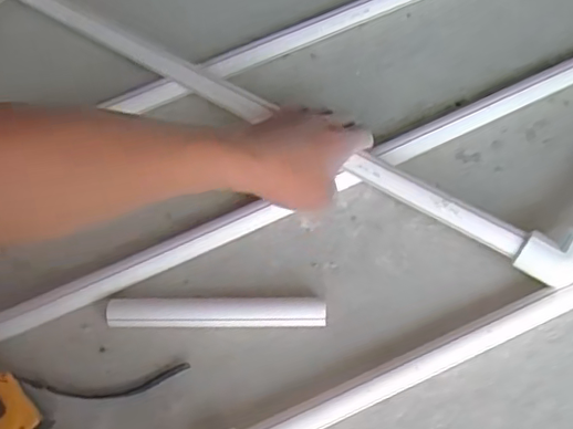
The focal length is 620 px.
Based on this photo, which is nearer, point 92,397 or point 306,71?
point 92,397

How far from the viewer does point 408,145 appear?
2.048 ft

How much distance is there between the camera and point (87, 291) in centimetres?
56.7

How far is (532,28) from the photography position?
0.733 metres

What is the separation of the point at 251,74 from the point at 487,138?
267 millimetres

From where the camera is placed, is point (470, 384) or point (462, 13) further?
point (462, 13)

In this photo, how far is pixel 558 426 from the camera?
0.512m

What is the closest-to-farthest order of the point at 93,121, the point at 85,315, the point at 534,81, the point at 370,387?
1. the point at 93,121
2. the point at 370,387
3. the point at 85,315
4. the point at 534,81

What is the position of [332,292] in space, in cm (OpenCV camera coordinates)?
(4.2, 7.2, 57.4)

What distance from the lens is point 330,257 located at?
23.46 inches

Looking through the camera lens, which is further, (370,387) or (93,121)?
(370,387)

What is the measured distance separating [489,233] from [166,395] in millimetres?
316

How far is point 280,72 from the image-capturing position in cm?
72.5

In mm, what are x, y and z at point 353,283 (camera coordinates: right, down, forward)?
(62, 65, 580)

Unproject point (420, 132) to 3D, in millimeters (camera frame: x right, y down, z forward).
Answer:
(135, -83, 636)

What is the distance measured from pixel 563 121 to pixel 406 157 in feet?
0.582

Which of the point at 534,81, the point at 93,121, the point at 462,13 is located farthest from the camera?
the point at 462,13

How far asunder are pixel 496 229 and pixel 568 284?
74 millimetres

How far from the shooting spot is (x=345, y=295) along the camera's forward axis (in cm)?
57.3

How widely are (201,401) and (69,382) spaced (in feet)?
0.397

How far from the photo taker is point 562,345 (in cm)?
54.2

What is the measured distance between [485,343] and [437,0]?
41.5 cm

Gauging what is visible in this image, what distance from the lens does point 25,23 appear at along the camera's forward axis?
774 millimetres
